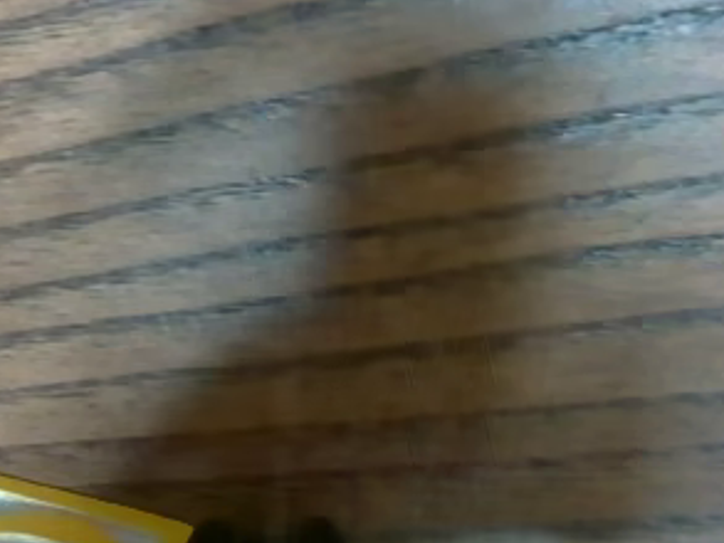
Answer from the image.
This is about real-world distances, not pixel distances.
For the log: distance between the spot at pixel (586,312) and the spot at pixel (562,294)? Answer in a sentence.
The estimated distance from the spot at pixel (562,294) to the spot at pixel (586,312) is 3 millimeters.

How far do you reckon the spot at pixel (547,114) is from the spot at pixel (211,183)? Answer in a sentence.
The Euclidean distance from the spot at pixel (547,114) to the spot at pixel (211,183) measures 37 millimeters.

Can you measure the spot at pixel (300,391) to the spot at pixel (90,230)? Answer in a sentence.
The 3D distance between the spot at pixel (300,391) and the spot at pixel (90,230) comes to 31 millimeters.

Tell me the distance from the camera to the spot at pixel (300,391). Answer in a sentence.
In this image, the depth of the spot at pixel (300,391) is roughly 94 millimeters.

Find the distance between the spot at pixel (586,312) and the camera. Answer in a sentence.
The distance from the camera to the spot at pixel (586,312) is 90 millimeters.

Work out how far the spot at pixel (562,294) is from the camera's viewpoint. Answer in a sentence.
In this image, the depth of the spot at pixel (562,294) is roughly 90 millimeters.

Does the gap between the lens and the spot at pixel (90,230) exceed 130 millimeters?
No.

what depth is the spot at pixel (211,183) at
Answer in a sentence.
The spot at pixel (211,183) lies at roughly 90 millimeters from the camera.

